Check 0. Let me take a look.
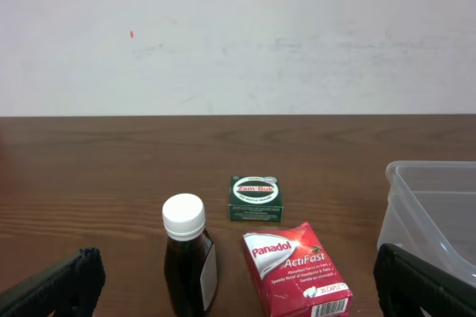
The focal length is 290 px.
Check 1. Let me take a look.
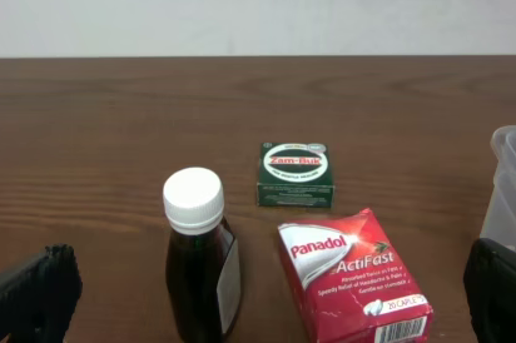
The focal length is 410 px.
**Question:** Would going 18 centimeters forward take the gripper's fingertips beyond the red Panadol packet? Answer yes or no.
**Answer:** Yes.

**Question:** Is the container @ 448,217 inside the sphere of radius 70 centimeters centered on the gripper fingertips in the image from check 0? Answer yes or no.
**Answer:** Yes.

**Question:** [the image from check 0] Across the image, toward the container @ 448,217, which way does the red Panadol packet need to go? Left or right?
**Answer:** right

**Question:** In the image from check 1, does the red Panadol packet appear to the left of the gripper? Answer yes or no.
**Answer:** No.

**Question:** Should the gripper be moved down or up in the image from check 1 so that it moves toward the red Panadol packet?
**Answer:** down

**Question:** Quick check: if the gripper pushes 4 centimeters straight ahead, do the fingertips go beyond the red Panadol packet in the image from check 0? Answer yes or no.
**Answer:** No.

